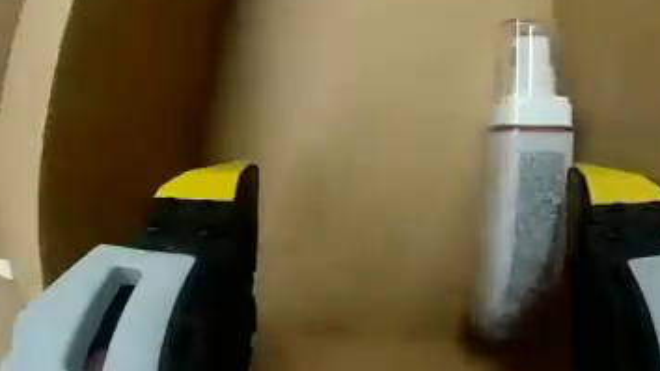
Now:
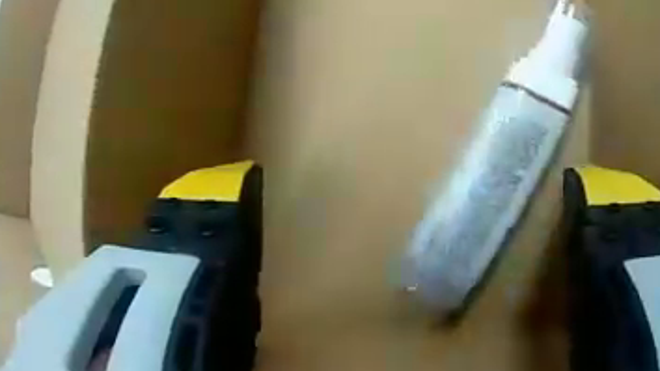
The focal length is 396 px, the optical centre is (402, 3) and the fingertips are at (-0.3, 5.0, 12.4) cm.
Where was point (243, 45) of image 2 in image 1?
[213, 42]
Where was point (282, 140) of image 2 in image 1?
[252, 138]
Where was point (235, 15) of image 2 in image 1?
[206, 11]
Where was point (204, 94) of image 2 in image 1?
[172, 89]
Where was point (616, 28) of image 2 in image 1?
[588, 39]
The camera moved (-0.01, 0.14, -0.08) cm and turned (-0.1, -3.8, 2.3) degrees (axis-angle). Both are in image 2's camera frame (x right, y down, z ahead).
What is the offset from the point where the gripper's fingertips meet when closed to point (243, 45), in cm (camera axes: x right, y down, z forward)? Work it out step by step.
Match in image 1: (213, 42)
Lens distortion: too large to triangulate
Estimated depth ≈ 15.9 cm
Right of the camera ≈ -6.8 cm
Down from the camera ≈ 1.8 cm
Offset = (right, down, depth) - fingertips = (-6.8, 1.8, 15.9) - (-0.3, 5.0, 12.4) = (-6.5, -3.2, 3.5) cm
Would closing now pinch that exact spot? no
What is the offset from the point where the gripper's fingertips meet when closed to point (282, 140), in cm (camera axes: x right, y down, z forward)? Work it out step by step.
Match in image 1: (252, 138)
Lens distortion: too large to triangulate
Estimated depth ≈ 15.2 cm
Right of the camera ≈ -5.0 cm
Down from the camera ≈ 5.7 cm
Offset = (right, down, depth) - fingertips = (-5.0, 5.7, 15.2) - (-0.3, 5.0, 12.4) = (-4.7, 0.7, 2.8) cm
Would closing now pinch that exact spot? no
